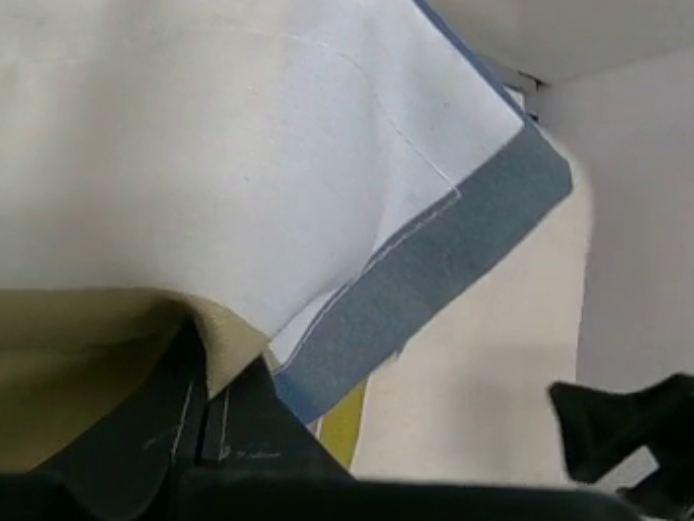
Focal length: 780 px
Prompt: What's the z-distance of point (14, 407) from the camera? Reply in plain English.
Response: The estimated depth of point (14, 407) from the camera is 12.5 cm.

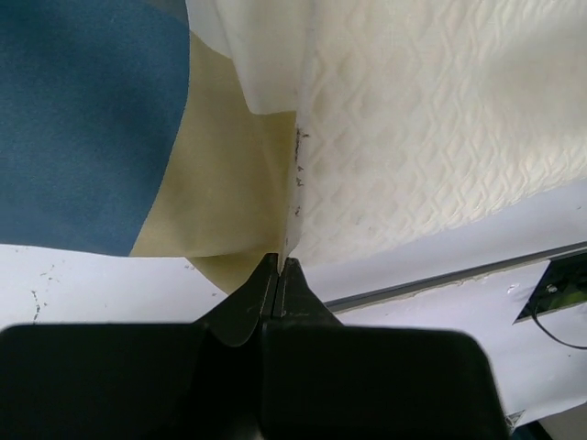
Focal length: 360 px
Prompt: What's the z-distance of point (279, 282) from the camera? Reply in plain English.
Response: The estimated depth of point (279, 282) from the camera is 11.0 cm.

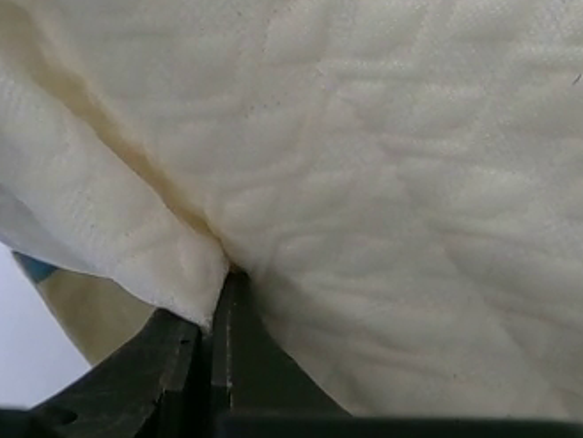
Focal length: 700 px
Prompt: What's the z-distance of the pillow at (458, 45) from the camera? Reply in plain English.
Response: The estimated depth of the pillow at (458, 45) from the camera is 9.7 cm.

